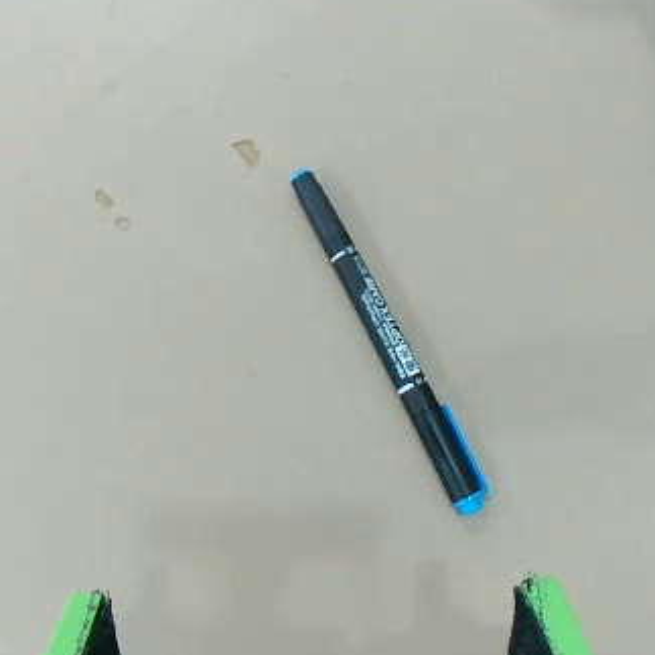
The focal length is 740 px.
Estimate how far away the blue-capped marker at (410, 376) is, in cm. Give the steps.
True span ≈ 13.2 cm
Edges: (306, 170), (478, 511)
Apparent span = √((478 − 306)² + (511 − 170)²) = 382 px
Depth = focal length × true span / apparent span = 740 × 13.2 / 382 = 25.6 cm
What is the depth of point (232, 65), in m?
0.270
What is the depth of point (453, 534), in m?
0.240
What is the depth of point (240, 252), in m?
0.261
